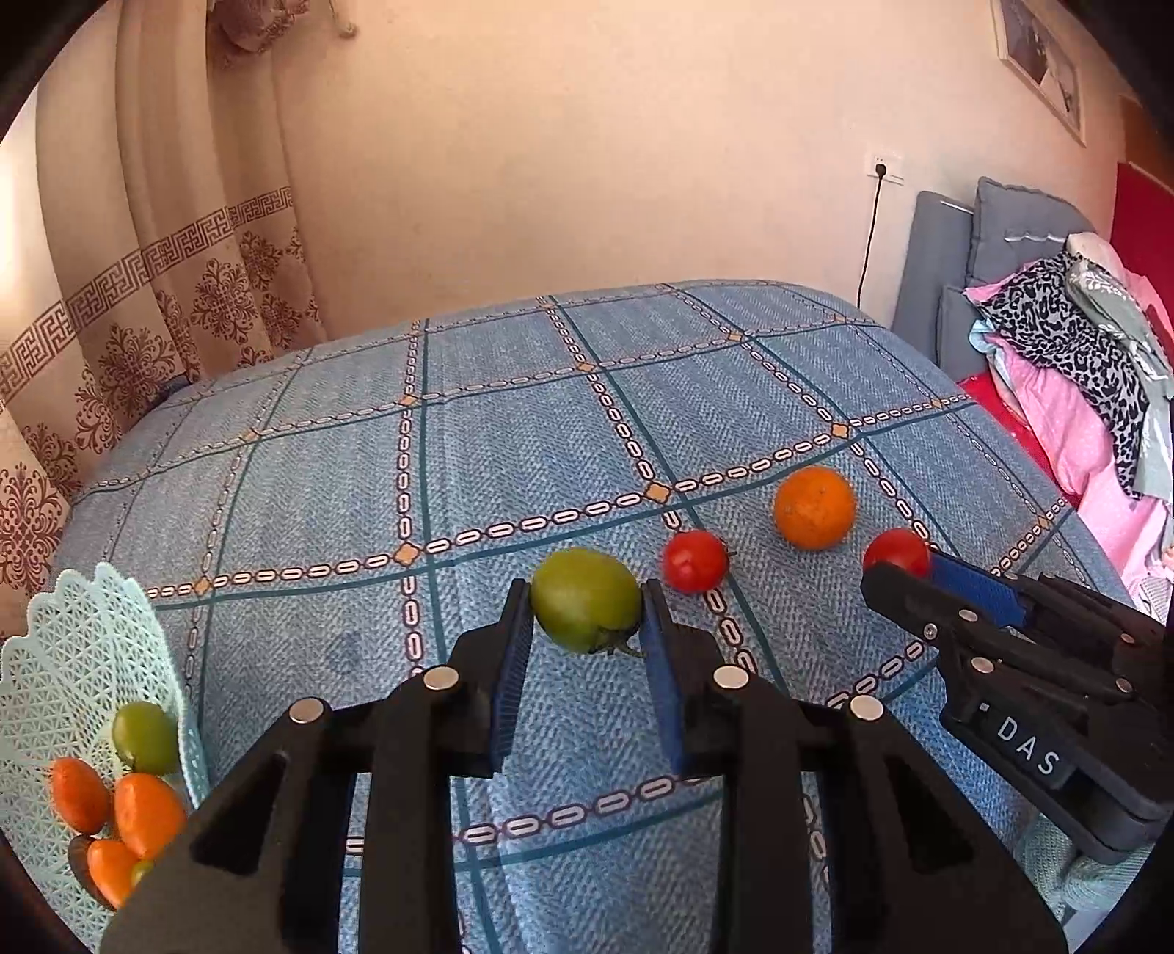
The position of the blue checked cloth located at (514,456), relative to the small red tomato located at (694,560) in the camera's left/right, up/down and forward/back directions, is 3 inches left, 2 inches up and 3 inches forward.
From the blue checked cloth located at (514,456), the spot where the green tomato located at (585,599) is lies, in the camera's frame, 1 inch right, 2 inches down and 5 inches back.
